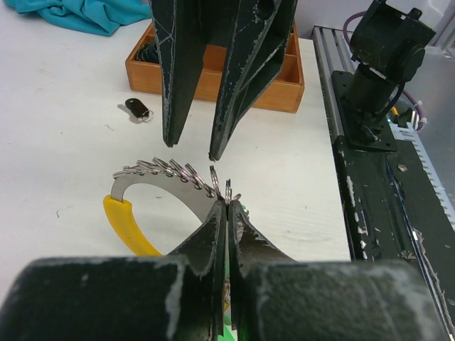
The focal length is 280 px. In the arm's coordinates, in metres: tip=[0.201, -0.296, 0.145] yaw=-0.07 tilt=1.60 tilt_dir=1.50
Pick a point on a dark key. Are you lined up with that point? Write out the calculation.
Dark key: at (136, 109)
Where the gripper would land if lowered straight down: (221, 289)
Gap right in the image ≈ -0.123 m
Gap up in the image ≈ 0.241 m
Image right, in the arm's axes = (cos(yaw), sin(yaw)) = (cos(-0.07), sin(-0.07)) = (0.998, -0.070)
Image up, in the arm's axes = (-sin(yaw), cos(yaw)) = (0.070, 0.998)
Move = gap right * image right + gap up * image up = -0.123 * (0.998, -0.070) + 0.241 * (0.070, 0.998) = (-0.106, 0.249) m
Target = tip + move = (0.201, -0.296) + (-0.106, 0.249) = (0.095, -0.047) m
Distance to move = sqrt((-0.106)^2 + 0.249^2) = 0.271 m
Lined up (within 0.02 m)? 0.271 >= 0.02, so no
